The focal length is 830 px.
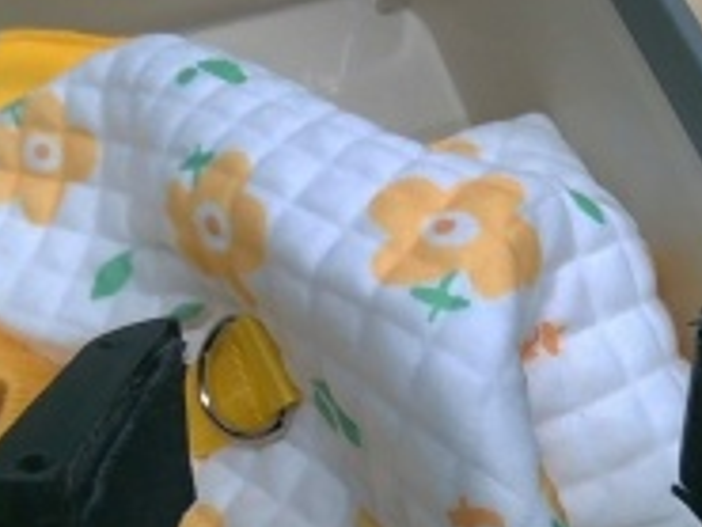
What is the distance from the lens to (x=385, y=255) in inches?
4.76

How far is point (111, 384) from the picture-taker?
0.270 ft

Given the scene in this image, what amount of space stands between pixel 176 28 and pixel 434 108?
80 millimetres

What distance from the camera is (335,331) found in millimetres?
124

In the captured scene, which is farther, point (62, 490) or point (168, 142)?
point (168, 142)

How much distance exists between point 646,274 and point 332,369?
0.06 m

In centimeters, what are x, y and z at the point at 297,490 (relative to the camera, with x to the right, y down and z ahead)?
(-1.0, 4.2, 14.9)

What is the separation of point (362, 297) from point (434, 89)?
140mm

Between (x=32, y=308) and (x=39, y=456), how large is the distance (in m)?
0.11

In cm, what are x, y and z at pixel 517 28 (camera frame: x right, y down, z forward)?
(3.9, -5.5, 19.9)

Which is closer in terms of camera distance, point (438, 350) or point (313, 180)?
point (438, 350)

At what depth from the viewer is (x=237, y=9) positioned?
0.25 metres

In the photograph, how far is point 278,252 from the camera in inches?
5.18

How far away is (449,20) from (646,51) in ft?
0.31

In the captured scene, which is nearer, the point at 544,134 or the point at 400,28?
the point at 544,134

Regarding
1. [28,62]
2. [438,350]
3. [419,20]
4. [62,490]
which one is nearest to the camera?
[62,490]

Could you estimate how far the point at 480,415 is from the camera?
105mm

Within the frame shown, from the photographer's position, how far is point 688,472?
0.314 ft

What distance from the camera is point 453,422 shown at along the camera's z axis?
4.18 inches

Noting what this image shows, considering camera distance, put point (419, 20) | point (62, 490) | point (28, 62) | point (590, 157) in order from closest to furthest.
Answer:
point (62, 490), point (590, 157), point (28, 62), point (419, 20)

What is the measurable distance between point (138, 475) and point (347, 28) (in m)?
0.20

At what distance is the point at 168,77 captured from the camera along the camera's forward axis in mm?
168

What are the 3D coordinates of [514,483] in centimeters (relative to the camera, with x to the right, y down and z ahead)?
(2.0, 2.8, 10.1)
